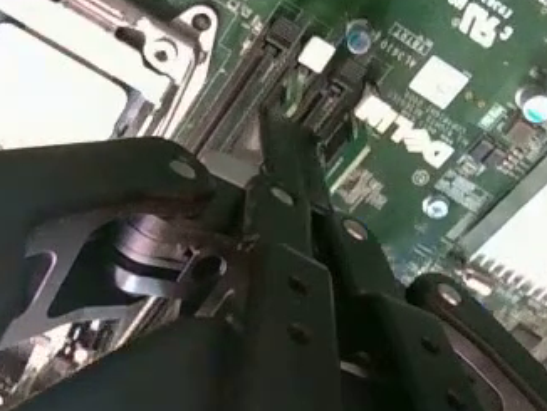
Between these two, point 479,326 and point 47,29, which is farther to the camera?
point 47,29

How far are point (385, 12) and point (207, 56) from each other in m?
0.051

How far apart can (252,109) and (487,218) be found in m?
0.082

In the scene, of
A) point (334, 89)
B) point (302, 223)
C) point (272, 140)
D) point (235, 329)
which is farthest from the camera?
point (334, 89)

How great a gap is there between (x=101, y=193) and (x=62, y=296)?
18 mm

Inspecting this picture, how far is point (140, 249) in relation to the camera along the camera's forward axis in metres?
0.112

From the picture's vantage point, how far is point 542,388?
0.112 metres

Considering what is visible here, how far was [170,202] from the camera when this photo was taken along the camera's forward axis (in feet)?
0.363

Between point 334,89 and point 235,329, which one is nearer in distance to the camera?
point 235,329

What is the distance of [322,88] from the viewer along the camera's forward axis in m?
0.186

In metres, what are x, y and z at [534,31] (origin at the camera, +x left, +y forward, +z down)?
(-0.071, 0.184, -0.048)

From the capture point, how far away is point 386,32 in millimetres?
186

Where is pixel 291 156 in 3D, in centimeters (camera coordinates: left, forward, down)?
(-0.4, 14.7, -1.1)

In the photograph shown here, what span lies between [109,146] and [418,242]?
0.451 feet

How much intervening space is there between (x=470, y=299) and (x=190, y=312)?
0.177 ft

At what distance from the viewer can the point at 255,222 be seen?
113mm

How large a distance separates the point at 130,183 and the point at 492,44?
0.123m

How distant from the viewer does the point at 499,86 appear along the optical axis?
0.193 m

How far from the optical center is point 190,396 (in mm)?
78

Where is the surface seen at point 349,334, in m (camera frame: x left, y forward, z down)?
(-0.012, 0.109, 0.021)

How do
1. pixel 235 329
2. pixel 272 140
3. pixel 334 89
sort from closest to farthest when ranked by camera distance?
pixel 235 329, pixel 272 140, pixel 334 89

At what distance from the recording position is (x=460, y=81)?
0.632 ft

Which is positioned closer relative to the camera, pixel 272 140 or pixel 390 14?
pixel 272 140
